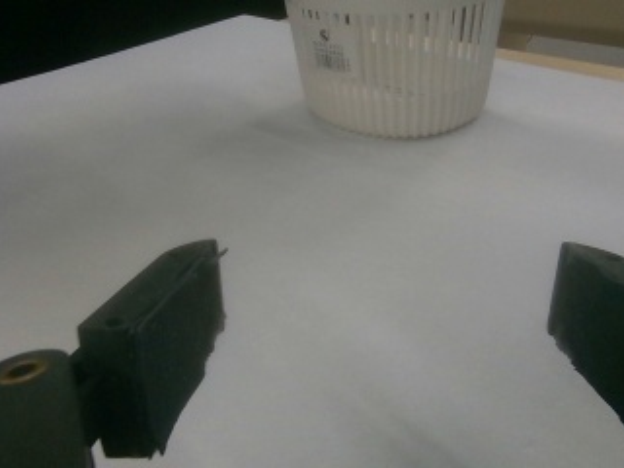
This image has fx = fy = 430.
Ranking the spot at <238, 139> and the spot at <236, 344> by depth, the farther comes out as the spot at <238, 139>.
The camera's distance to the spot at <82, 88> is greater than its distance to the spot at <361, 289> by 0.252 metres.
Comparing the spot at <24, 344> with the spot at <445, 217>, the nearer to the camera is the spot at <24, 344>.
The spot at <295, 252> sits 0.226 metres from the camera.
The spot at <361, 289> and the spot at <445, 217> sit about 0.070 metres from each other.
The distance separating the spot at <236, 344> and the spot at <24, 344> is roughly 0.098 metres.
